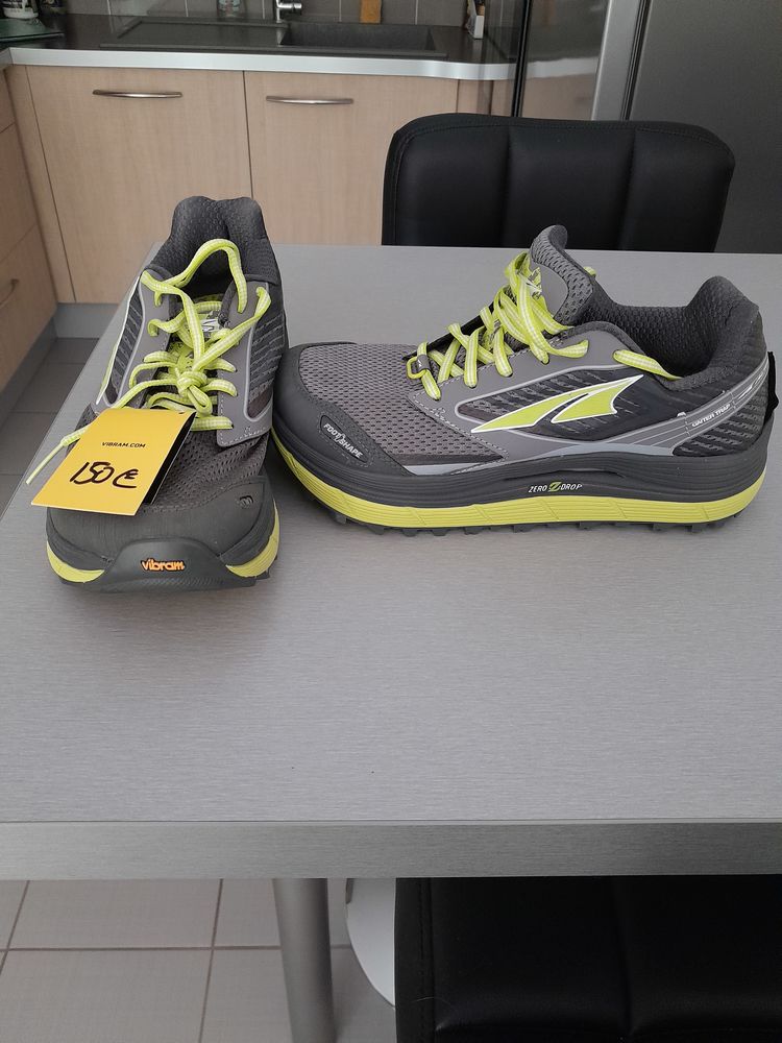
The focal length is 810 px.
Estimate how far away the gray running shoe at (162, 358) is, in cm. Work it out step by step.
Edges: (182, 200), (162, 589)
Actual span parallel to the image plane ~ 22.6 cm
Span in pixels = sqrt((182 - 162)**2 + (589 - 200)**2) = 390 px
Depth = focal length * actual span / span in pixels = 810 * 22.6 / 390 = 46.9 cm
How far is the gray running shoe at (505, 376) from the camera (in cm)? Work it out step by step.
Edges: (274, 383), (776, 370)
Actual span parallel to the image plane ~ 27.8 cm
Span in pixels = sqrt((776 - 274)**2 + (383 - 370)**2) = 502 px
Depth = focal length * actual span / span in pixels = 810 * 27.8 / 502 = 44.9 cm
